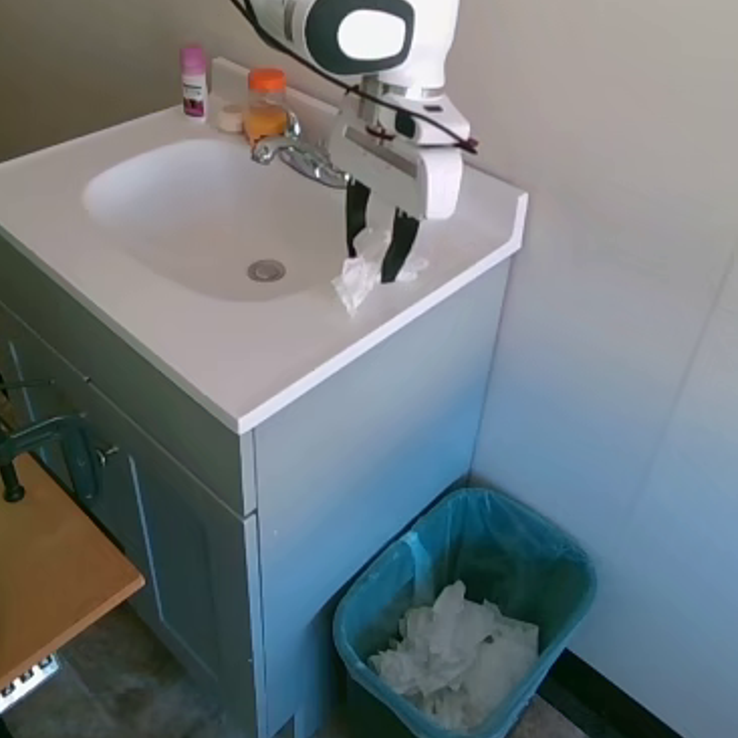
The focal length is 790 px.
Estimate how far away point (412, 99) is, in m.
0.79
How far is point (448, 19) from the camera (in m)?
0.77
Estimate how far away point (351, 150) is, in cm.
88.8
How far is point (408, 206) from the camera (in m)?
0.81
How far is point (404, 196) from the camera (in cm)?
81.3
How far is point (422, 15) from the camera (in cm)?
75.3
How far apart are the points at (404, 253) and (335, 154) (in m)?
0.15
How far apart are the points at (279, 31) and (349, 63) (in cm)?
9.0
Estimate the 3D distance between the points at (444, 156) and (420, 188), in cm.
4.0
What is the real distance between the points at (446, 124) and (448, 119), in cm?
0.9
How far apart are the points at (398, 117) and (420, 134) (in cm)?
3.6
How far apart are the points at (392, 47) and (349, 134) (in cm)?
17.1
